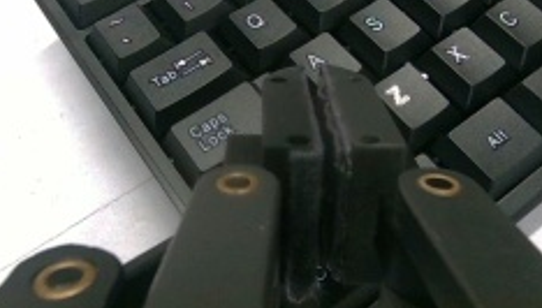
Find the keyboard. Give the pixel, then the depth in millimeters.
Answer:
[434, 8], 126 millimeters

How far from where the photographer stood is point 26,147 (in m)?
0.14

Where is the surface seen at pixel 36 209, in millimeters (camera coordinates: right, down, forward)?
(-59, 14, 127)

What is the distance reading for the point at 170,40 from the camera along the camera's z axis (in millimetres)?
128

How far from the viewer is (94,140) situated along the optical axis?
137 mm

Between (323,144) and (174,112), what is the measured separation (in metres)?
0.04

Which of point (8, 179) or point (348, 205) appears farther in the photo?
point (8, 179)

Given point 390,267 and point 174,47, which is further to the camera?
point 174,47

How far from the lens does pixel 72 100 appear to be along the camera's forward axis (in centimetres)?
14.3

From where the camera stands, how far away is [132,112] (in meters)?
0.12

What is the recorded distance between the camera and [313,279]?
0.286 feet

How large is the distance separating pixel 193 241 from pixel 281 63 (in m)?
0.07

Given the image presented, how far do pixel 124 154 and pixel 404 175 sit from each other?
8.3 centimetres

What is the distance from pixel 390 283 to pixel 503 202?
42 millimetres

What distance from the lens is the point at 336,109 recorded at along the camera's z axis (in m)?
0.09

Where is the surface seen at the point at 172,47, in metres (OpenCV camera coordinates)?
(-0.025, -0.027, 0.129)

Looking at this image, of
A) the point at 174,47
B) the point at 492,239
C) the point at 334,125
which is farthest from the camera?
the point at 174,47

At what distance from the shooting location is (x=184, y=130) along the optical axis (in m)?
0.11
